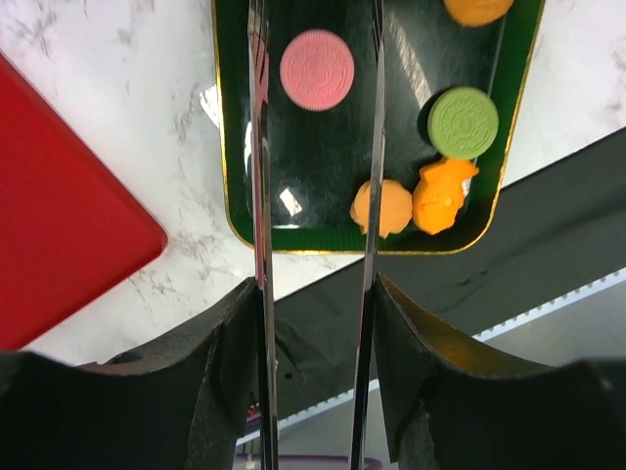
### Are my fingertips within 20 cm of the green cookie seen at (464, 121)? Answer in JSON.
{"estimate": true}

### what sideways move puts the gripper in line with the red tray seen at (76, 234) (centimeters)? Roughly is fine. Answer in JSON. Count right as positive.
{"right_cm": -17}

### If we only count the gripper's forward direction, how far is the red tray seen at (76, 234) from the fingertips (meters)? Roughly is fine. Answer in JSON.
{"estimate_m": 0.10}

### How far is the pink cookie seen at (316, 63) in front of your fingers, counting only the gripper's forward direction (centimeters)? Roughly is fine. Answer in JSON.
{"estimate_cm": 14}

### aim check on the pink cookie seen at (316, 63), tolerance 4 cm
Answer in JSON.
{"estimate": true}

